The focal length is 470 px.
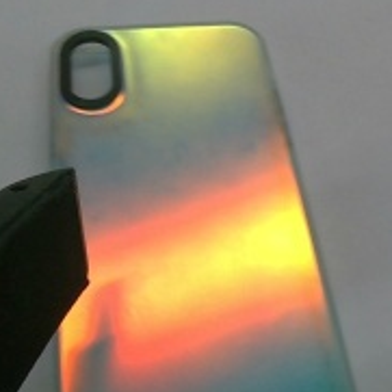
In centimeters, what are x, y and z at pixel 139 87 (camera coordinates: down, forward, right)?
(-3.9, 17.2, -2.0)

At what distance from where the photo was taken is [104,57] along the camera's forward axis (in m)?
0.176

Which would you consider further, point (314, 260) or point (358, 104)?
point (358, 104)

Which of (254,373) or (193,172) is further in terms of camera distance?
(193,172)

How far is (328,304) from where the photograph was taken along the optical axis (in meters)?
0.142

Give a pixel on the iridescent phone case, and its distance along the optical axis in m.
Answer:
[187,243], 0.148 m

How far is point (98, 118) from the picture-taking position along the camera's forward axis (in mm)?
165

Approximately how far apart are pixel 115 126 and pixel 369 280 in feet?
0.323

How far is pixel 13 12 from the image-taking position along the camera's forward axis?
18.5 cm

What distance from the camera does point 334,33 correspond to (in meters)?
0.191

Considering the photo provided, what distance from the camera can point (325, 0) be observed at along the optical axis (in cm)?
19.9

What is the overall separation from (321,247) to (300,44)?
0.088 m

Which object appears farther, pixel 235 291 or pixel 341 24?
pixel 341 24

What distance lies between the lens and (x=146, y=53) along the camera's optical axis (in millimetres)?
179

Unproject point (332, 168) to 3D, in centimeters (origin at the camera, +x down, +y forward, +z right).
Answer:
(-1.0, 16.3, 4.9)

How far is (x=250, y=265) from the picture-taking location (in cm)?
14.6

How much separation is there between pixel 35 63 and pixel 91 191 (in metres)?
0.056

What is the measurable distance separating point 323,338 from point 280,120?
0.256ft
